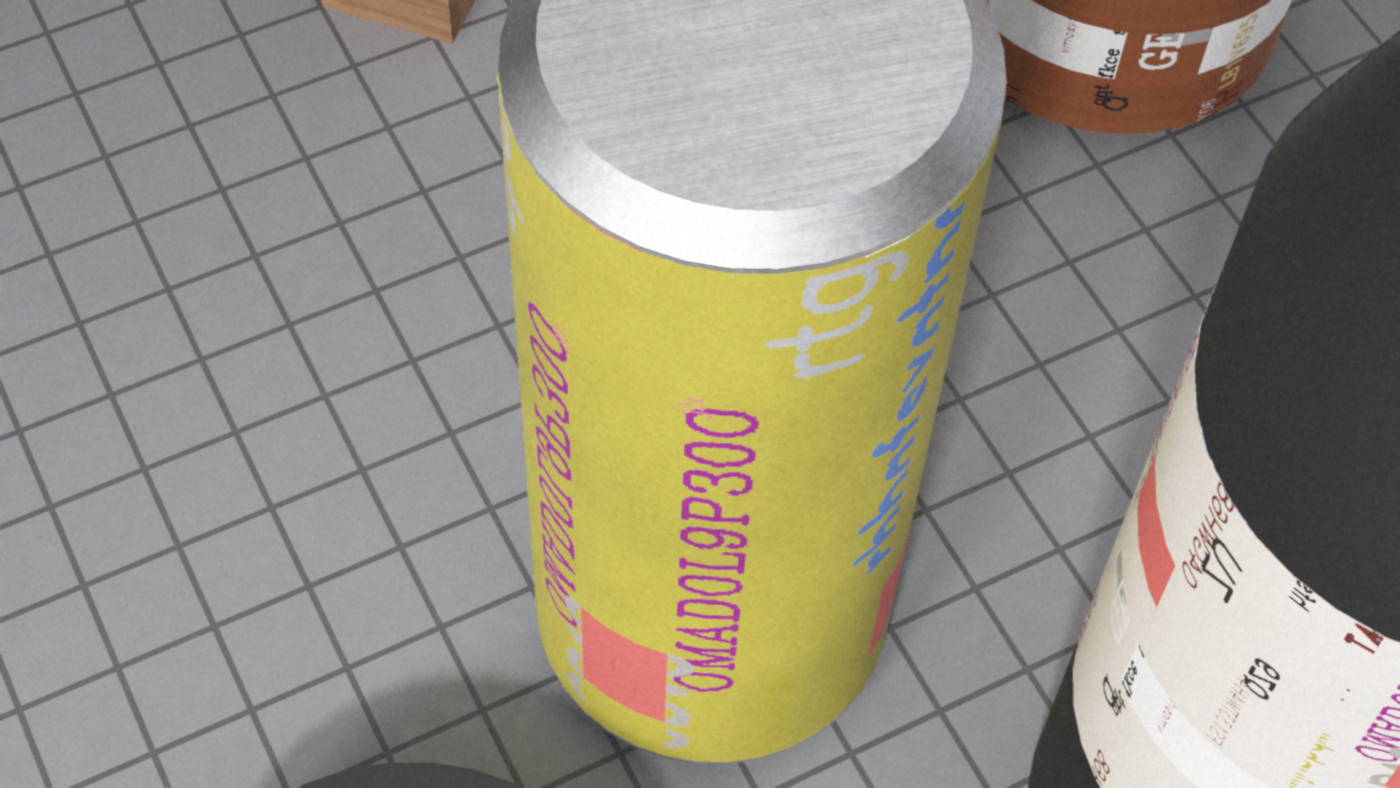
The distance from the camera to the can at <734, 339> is 236 mm.
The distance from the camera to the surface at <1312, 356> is 208 mm.
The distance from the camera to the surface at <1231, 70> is 387 mm.
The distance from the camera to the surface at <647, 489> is 267 mm.
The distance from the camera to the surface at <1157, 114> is 389 mm.
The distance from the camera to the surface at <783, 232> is 225 mm.
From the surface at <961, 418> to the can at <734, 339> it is 139 mm.
